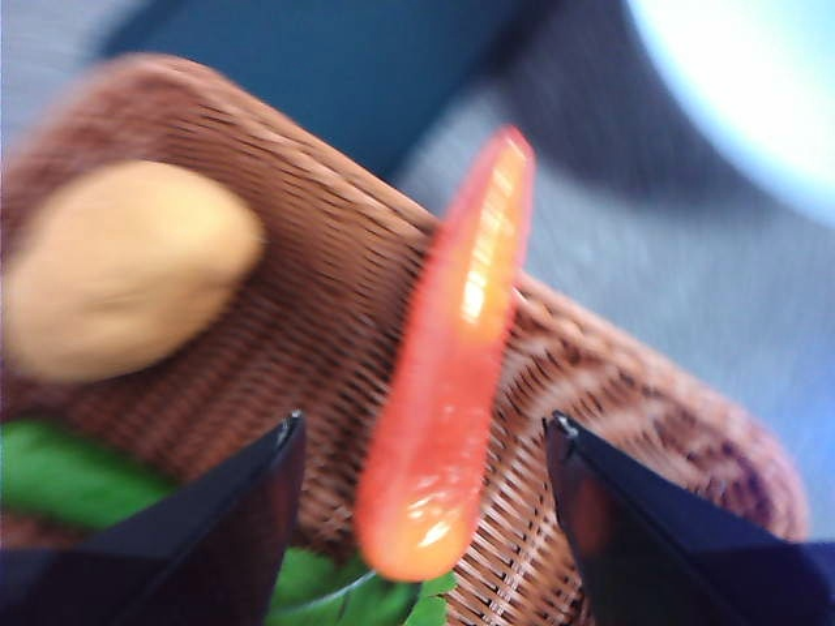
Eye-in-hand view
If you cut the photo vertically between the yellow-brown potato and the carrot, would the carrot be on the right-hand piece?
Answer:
Yes
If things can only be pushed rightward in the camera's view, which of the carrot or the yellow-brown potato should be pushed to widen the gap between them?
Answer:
The carrot
